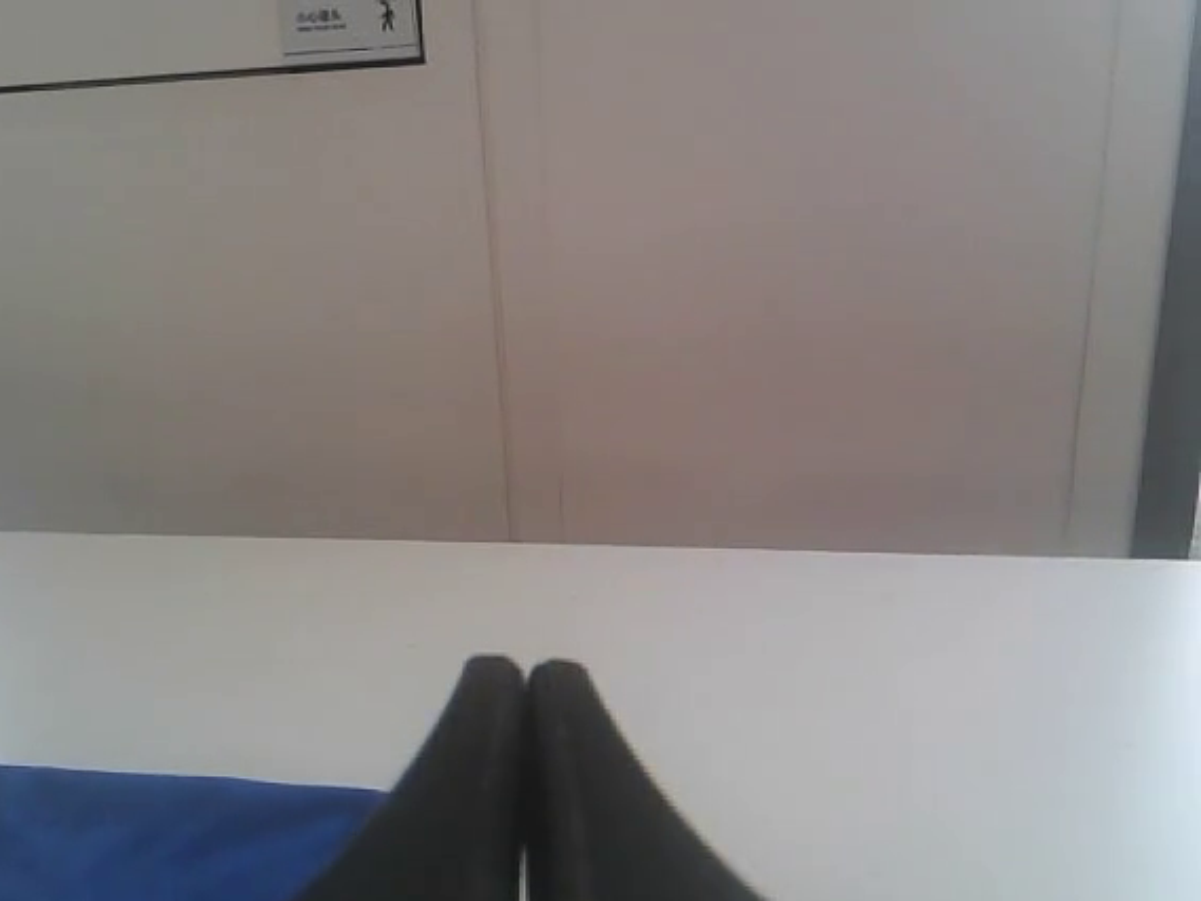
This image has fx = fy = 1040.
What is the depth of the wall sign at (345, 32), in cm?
79.5
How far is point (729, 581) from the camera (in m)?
0.706
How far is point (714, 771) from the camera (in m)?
0.498
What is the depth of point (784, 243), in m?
0.777
